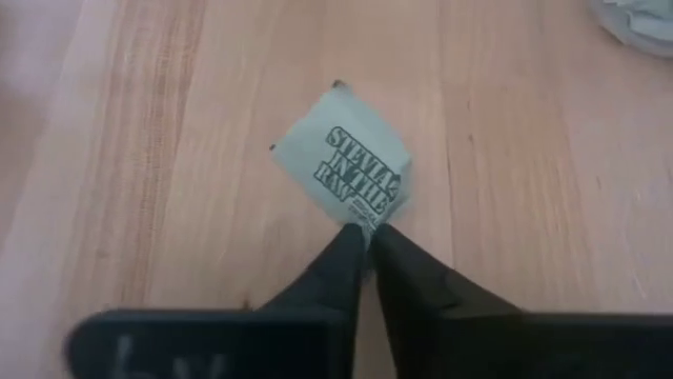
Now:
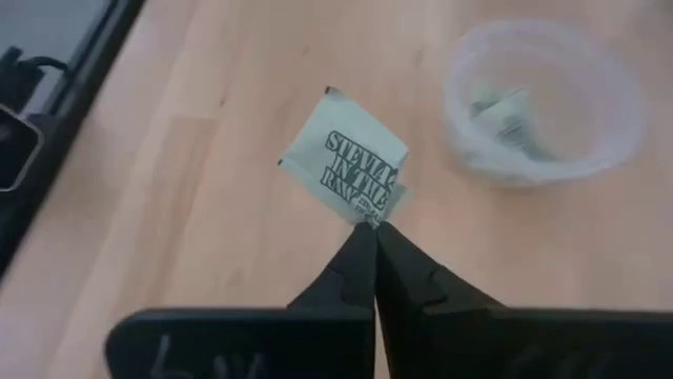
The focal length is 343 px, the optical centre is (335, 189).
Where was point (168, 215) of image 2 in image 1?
[109, 108]
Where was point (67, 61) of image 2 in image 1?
out of view
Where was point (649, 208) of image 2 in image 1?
out of view
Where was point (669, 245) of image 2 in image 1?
out of view
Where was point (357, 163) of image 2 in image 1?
moved
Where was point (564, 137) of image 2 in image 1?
out of view
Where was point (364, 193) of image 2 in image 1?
moved
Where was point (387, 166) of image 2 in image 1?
moved
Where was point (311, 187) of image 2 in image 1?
moved
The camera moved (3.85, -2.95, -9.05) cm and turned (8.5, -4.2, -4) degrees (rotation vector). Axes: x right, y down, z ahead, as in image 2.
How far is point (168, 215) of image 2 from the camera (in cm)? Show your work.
Same point in image 1: (109, 108)
Lens distortion: small
Corrected for the turn = (109, 108) rotated by (-8.5, 4.2, 4) degrees = (153, 149)
Parallax in y = 149 − 215 = -66 px
Pixels from centre = 149 − 189 = -40 px
Depth = (focal length × move down − pixels from centre × move ahead) / parallax = (343 × (-2.95) − (-40) × (-9.05)) / (-66) = (-1011.85 − 362) / (-66) = -1373.85 / (-66) = 20.8 cm
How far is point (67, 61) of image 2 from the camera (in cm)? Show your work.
Same point in image 1: out of view, so can't triangulate
Depth by eye ≈ 24.4 cm
